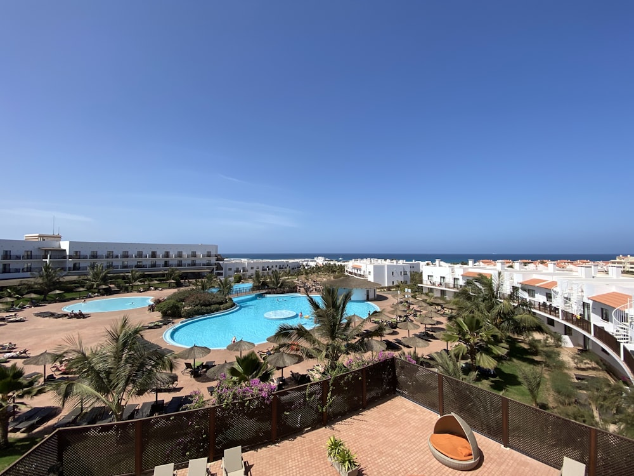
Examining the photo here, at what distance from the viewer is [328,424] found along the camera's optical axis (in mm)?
8211

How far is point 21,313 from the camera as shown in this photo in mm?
29609

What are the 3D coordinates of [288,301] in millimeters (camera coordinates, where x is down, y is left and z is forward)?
(8653, 3870, 39625)

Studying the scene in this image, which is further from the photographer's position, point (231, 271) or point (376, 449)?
point (231, 271)

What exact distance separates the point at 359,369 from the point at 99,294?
4575 cm

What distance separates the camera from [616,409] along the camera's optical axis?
9406 mm

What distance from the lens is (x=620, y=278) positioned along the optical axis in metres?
21.9

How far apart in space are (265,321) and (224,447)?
22347mm

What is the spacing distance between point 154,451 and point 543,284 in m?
28.4

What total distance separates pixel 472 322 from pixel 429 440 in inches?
351

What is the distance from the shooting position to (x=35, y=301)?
35156 mm

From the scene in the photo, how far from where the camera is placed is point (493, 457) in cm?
683

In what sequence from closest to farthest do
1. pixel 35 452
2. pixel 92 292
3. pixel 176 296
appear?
pixel 35 452, pixel 176 296, pixel 92 292

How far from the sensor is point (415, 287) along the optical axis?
43.1 m

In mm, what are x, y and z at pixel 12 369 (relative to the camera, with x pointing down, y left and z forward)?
(4252, 9874, 9383)

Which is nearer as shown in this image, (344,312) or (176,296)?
(344,312)

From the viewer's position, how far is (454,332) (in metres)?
15.5

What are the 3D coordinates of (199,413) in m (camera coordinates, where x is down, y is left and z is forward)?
(4.10, 2.75, 6.76)

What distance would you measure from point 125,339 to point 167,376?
297cm

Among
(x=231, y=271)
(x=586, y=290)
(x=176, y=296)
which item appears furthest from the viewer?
(x=231, y=271)

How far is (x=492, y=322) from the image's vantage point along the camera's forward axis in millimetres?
18547

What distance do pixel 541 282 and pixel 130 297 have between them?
157 ft

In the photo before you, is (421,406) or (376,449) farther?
(421,406)
